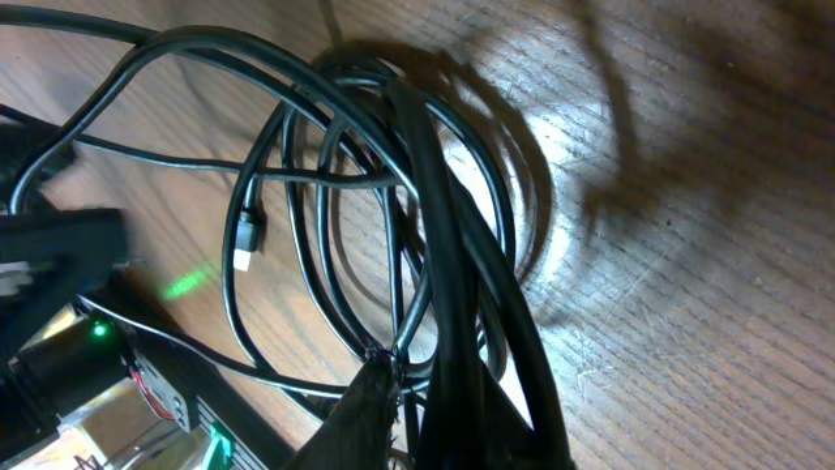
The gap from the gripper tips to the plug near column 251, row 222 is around 14 cm.
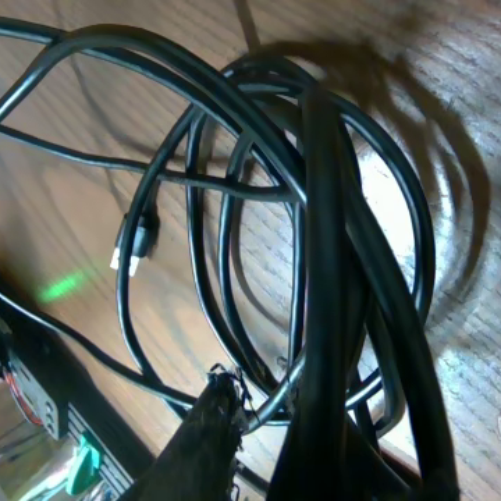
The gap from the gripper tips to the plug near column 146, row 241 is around 13 cm.
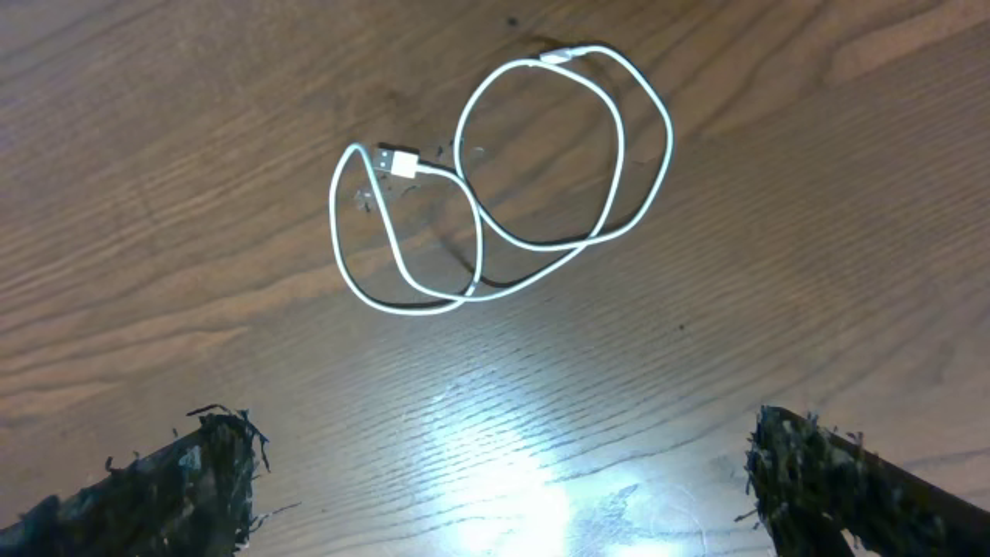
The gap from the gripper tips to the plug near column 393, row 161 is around 23 cm.
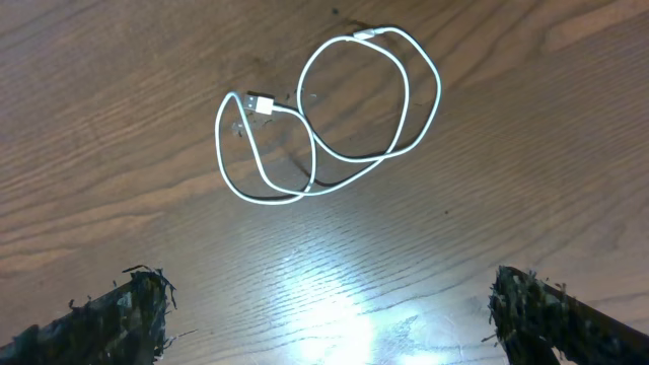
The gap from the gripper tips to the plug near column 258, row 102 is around 23 cm.
